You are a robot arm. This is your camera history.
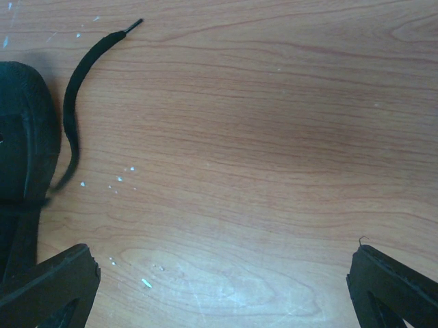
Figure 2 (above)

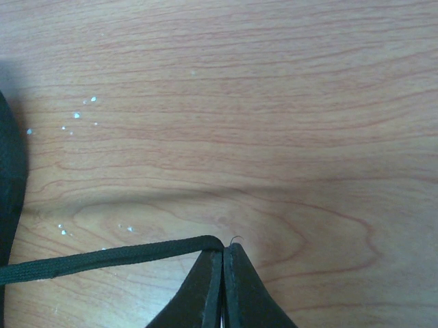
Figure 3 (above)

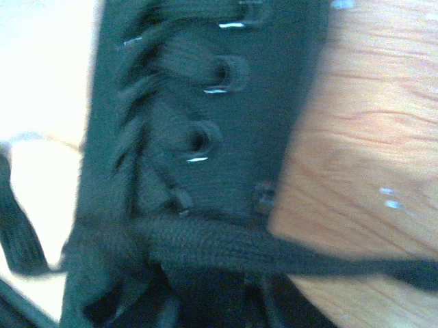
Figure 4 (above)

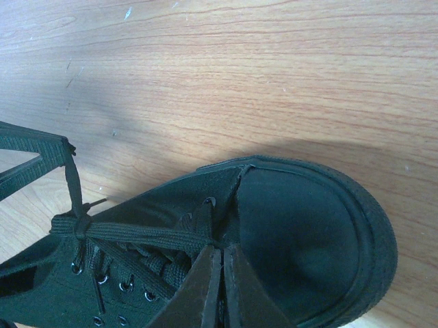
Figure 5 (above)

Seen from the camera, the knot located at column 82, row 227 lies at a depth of 144 millimeters.
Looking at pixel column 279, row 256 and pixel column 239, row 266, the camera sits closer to pixel column 239, row 266.
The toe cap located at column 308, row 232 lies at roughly 103 millimeters from the camera.
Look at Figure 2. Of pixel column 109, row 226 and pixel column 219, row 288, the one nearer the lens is pixel column 219, row 288.
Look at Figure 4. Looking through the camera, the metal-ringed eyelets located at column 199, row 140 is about 107 millimeters away.
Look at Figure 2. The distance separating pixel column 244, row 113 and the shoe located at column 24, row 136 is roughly 193 millimeters.
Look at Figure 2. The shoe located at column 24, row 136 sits 233 millimeters from the camera.
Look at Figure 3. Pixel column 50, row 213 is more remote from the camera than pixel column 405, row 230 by 58 millimeters.
